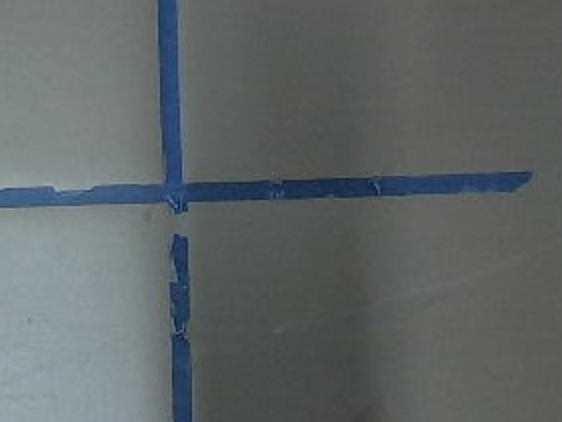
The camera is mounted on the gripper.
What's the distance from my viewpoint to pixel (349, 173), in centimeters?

Pixel (349, 173) sits about 49.1 centimeters away.

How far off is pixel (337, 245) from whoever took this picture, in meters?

0.495 meters from the camera.

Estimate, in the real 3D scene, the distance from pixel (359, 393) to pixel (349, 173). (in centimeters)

About 11.7 centimeters.

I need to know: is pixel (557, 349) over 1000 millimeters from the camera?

no

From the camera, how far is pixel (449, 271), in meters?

0.505 meters or so.

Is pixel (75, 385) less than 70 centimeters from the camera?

yes

